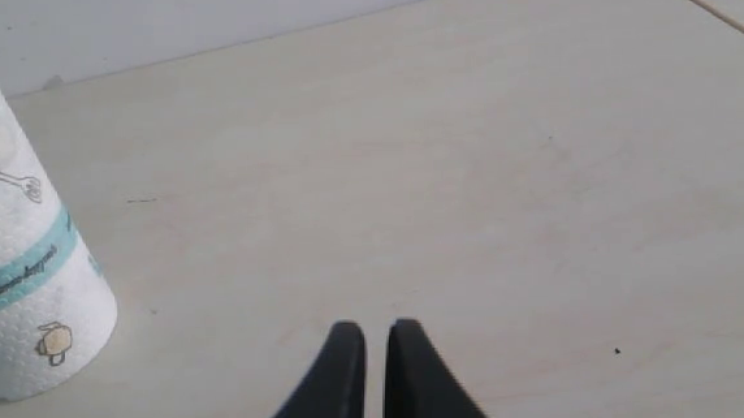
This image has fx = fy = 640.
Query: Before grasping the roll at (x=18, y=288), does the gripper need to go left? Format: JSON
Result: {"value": true}
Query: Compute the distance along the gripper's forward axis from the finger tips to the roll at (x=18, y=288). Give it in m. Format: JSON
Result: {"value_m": 0.178}
